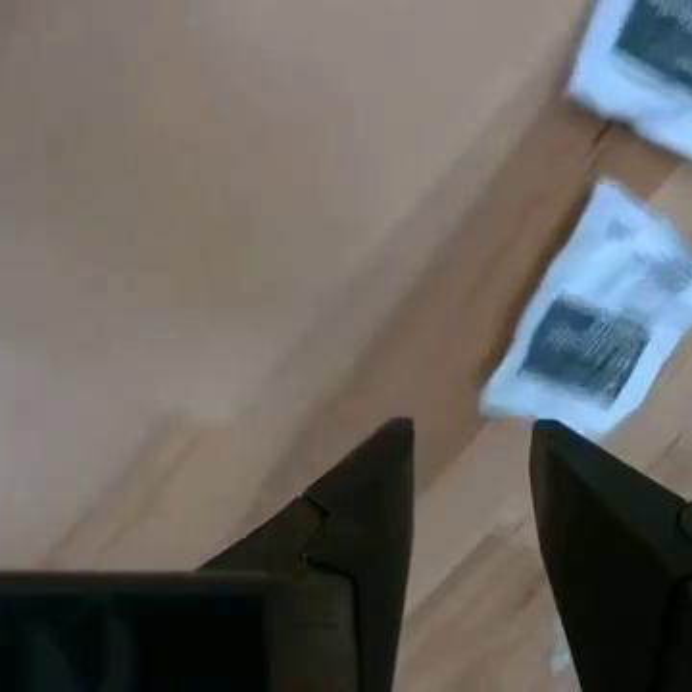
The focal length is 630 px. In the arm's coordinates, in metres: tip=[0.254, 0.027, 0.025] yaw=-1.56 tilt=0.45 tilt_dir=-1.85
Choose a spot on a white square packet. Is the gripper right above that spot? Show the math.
White square packet: at (587, 331)
Spot straight below the gripper: (400, 373)
Gap right in the image ≈ 0.049 m
Gap up in the image ≈ 0.000 m
Image right, in the arm's axes = (cos(yaw), sin(yaw)) = (cos(-1.56), sin(-1.56)) = (0.011, -1.000)
Image up, in the arm's axes = (-sin(yaw), cos(yaw)) = (1.000, 0.011)
Move = gap right × image right + gap up × image up = 0.049 × (0.011, -1.000) + 0.000 × (1.000, 0.011) = (0.001, -0.049) m
Target = tip + move = (0.254, 0.027) + (0.001, -0.049) = (0.255, -0.022) m
Distance to move = √(0.001² + (-0.049)²) = 0.049 m
Lined up (within 0.02 m)? 0.049 ≥ 0.02, so no
